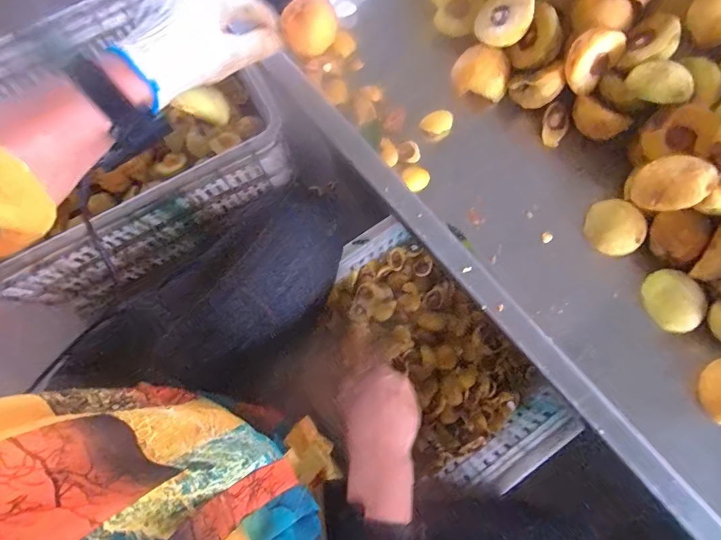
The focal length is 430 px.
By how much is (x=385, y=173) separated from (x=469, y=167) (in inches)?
4.42

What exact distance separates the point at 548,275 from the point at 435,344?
0.240 metres

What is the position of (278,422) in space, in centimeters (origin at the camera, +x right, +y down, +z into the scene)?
(-7.8, 14.7, 42.1)

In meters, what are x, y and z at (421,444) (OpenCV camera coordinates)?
(0.091, 0.259, 0.643)

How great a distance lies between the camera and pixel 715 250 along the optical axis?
38.0 centimetres

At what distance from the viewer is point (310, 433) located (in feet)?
1.406

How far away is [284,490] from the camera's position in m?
0.315

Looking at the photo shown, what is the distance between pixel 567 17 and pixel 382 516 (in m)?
0.502

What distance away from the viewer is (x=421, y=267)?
0.668 metres

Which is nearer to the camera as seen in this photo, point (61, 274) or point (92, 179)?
point (61, 274)

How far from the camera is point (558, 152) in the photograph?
46.3cm

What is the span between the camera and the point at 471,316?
67.0 centimetres

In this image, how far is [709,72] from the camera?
373 mm

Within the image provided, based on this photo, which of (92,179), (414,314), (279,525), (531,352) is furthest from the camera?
(92,179)

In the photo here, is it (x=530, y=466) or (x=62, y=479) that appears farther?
(x=530, y=466)

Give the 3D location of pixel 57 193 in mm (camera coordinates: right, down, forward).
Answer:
(-227, -58, 328)

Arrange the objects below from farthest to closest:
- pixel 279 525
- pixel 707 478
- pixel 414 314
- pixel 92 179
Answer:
pixel 92 179
pixel 414 314
pixel 707 478
pixel 279 525

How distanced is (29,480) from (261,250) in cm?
24.8

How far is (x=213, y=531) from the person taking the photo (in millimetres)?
246

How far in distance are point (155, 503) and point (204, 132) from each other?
28.46 inches

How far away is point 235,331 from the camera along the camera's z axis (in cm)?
41.4

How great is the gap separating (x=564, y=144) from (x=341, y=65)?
0.857 feet

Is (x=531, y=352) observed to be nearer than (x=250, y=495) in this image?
No
